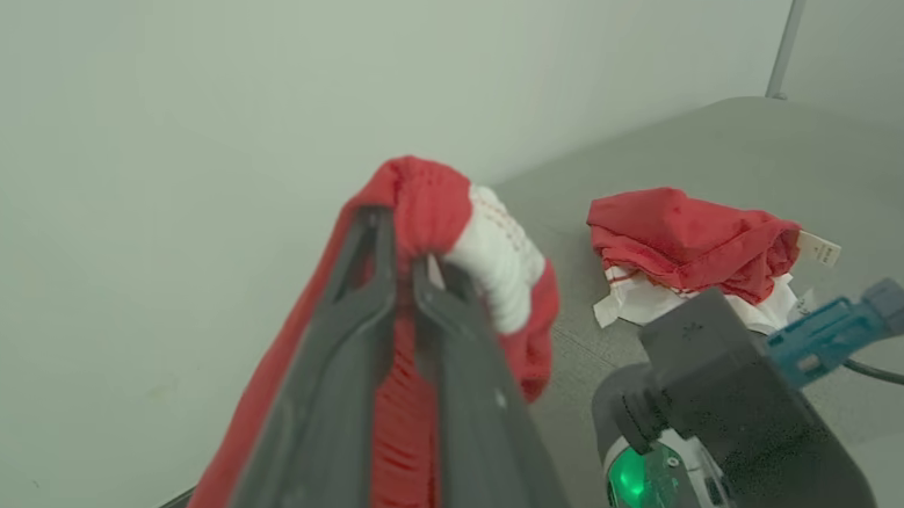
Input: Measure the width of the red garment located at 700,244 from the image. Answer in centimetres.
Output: About 7.6 centimetres across.
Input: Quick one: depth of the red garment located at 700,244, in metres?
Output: Roughly 0.454 metres from the viewpoint.
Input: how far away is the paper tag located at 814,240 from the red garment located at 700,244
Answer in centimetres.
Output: Around 8.7 centimetres, point to point.
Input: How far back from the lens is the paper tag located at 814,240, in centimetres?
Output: Depth: 44.0 centimetres.
